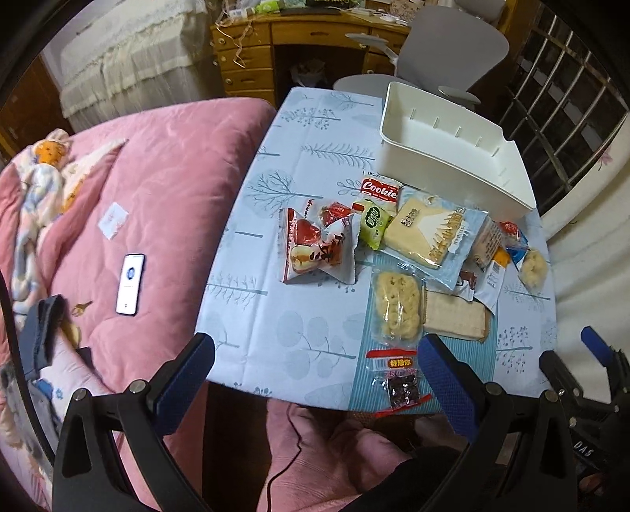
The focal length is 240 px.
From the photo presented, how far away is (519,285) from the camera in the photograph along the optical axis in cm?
33.1

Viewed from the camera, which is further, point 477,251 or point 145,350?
point 145,350

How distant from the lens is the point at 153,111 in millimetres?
665

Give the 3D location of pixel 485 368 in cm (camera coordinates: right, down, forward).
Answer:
(26.6, 15.7, 28.4)

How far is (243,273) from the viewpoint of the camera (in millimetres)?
329

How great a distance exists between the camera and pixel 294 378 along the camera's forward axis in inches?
11.21

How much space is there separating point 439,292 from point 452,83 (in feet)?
2.935

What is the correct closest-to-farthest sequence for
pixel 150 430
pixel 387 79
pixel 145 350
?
pixel 150 430 → pixel 145 350 → pixel 387 79

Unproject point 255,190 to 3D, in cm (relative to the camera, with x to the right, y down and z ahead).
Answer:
(-9.6, -12.5, 37.6)

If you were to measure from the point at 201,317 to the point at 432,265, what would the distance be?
0.320 metres

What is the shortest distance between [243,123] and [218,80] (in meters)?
0.920

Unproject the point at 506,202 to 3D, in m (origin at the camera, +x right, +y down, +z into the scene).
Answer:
(0.303, -0.102, 0.284)

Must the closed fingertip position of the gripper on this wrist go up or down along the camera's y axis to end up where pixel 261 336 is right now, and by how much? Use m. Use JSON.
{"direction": "down", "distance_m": 0.056}

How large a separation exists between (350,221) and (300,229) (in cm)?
6.8

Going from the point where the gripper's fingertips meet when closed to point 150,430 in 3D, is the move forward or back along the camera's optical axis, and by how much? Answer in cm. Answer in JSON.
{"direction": "back", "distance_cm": 8.5}

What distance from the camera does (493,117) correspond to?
2.358 feet

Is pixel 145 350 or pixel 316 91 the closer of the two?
pixel 145 350

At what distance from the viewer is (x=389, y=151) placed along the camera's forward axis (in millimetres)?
312

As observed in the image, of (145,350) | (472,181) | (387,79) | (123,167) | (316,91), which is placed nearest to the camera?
(472,181)

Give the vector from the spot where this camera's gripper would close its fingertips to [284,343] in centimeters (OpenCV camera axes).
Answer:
(-3.7, 6.3, 16.9)

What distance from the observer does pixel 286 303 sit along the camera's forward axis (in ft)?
1.039

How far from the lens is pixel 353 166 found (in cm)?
40.0

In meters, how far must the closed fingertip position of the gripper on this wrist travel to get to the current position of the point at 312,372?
0.185

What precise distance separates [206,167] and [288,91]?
1141mm

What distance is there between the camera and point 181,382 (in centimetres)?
7.5

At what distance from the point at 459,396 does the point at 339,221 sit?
25.7 cm

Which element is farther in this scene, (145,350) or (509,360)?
(145,350)
